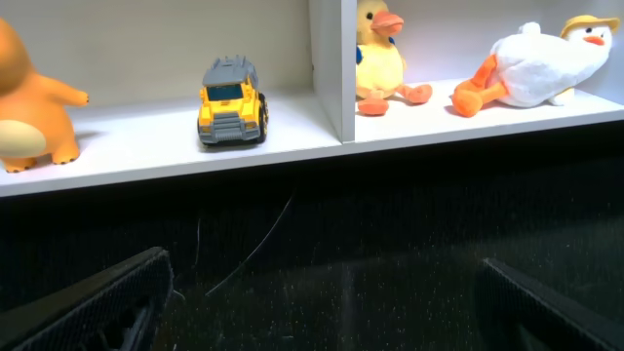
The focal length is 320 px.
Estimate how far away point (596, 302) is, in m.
0.24
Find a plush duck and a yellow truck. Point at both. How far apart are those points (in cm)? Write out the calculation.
Plush duck: at (538, 63), depth ≈ 31.0 cm
Yellow truck: at (232, 120), depth ≈ 29.1 cm
Gap across the image ≈ 30.4 cm
Depth gap = 31.0 − 29.1 = 1.9 cm
Total distance = √(gap across the image² + depth gap²) = √(30.4² + 1.9²) = 30.5 cm
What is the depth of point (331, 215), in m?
0.36
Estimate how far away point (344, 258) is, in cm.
30.2
